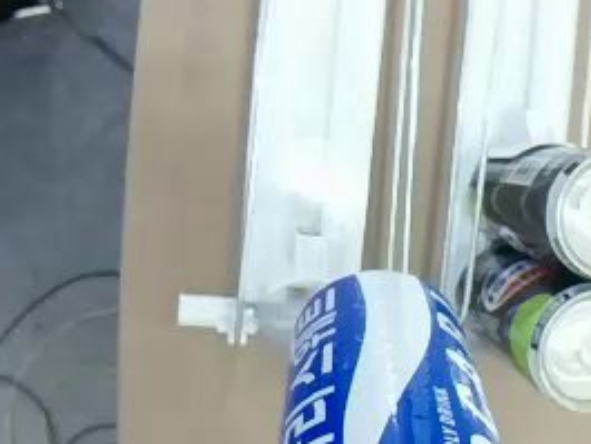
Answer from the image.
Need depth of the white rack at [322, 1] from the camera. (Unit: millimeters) ~446 mm.
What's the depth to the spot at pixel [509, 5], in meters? ~0.453 m.
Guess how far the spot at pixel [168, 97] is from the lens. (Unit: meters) ~0.449 m.
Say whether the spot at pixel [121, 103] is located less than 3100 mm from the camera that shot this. Yes.
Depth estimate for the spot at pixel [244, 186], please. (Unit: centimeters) ~45.1 cm.
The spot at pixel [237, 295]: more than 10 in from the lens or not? Yes.
